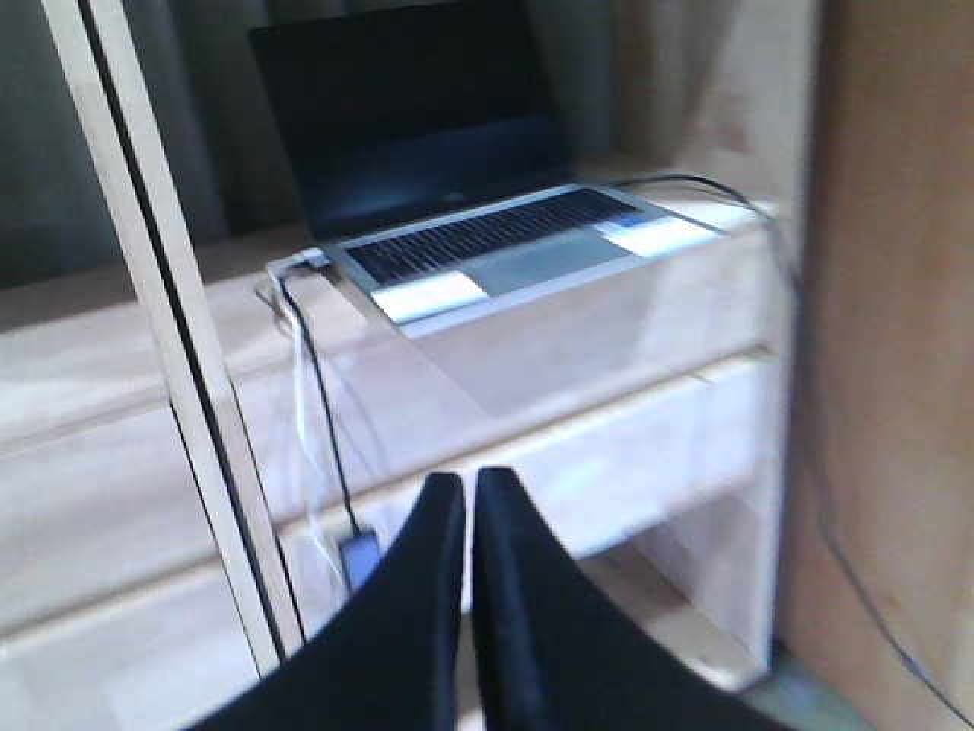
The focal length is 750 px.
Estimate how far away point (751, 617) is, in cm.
105.6
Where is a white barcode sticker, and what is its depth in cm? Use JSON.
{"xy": [437, 293], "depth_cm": 59.8}
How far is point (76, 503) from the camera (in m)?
0.54
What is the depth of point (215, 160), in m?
0.83
